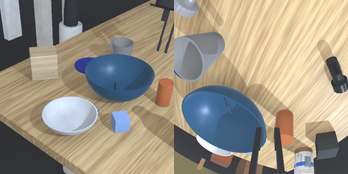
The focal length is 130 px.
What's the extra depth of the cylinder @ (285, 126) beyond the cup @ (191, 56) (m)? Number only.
0.039
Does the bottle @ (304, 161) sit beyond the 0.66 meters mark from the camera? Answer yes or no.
No.
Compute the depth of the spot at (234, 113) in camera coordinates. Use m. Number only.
0.291
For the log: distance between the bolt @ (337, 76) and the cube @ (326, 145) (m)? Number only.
0.178
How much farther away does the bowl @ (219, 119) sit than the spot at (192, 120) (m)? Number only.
0.046
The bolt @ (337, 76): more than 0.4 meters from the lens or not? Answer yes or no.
No.
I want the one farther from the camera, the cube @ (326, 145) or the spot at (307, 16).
cube @ (326, 145)
